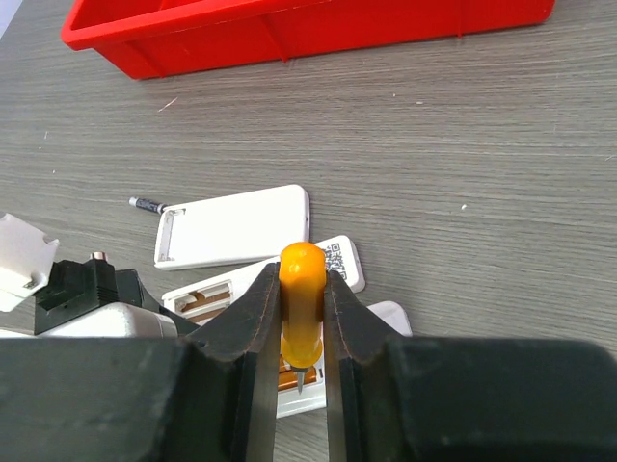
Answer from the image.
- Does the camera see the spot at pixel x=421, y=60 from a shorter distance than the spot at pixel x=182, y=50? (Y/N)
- Y.
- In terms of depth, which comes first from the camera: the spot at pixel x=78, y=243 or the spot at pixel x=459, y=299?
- The spot at pixel x=459, y=299.
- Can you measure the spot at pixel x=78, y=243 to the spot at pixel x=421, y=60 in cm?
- 35.2 cm.
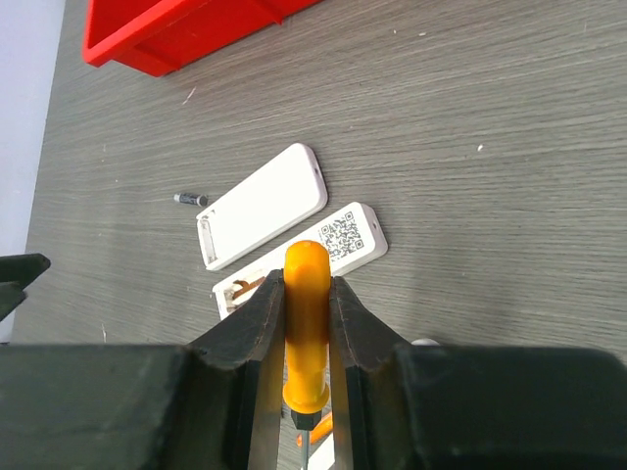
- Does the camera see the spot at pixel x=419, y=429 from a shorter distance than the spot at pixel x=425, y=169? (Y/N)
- Y.
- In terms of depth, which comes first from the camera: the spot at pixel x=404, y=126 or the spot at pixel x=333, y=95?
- The spot at pixel x=404, y=126.
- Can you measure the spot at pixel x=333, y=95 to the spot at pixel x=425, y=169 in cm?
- 9.8 cm.
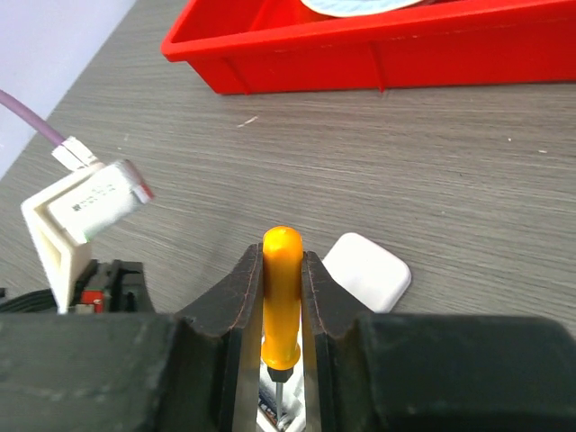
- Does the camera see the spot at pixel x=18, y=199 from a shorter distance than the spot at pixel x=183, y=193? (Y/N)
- N.
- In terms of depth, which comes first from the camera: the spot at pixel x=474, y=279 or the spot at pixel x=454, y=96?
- The spot at pixel x=474, y=279.
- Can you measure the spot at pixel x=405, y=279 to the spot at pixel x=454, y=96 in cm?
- 15.7 cm.
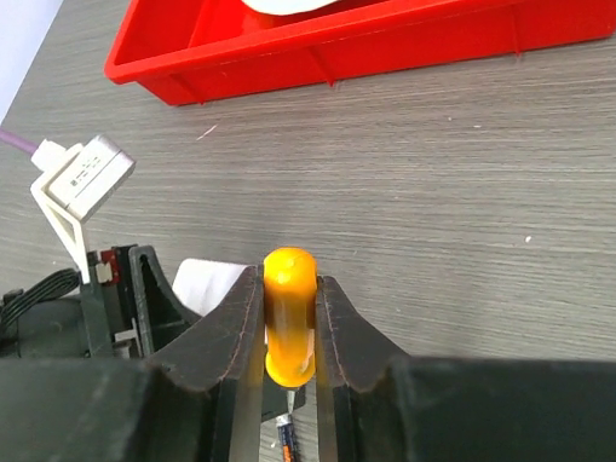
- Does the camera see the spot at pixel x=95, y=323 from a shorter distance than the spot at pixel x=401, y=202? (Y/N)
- Y.
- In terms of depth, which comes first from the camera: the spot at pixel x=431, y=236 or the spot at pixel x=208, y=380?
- The spot at pixel x=208, y=380.
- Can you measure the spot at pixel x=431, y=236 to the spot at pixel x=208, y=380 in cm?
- 26.9 cm.
